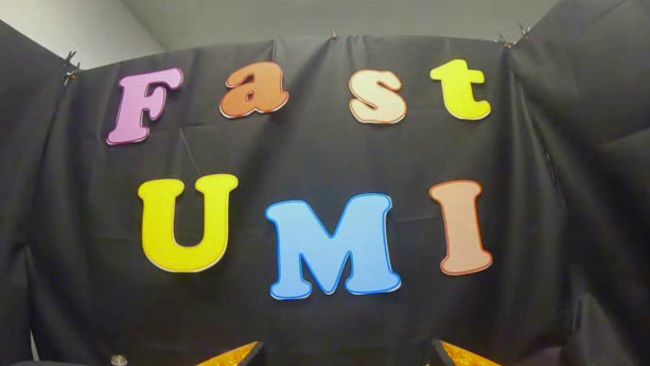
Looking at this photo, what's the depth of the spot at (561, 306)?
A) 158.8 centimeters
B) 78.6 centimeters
B
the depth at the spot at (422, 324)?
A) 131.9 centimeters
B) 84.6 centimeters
B
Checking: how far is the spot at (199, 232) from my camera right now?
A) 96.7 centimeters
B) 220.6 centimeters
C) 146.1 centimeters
A
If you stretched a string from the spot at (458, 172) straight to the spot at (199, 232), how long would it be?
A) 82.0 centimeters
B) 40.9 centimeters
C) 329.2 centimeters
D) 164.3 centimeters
A
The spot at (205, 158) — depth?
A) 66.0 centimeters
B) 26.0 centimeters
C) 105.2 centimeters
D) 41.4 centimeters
C
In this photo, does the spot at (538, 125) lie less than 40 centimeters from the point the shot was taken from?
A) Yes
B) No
B
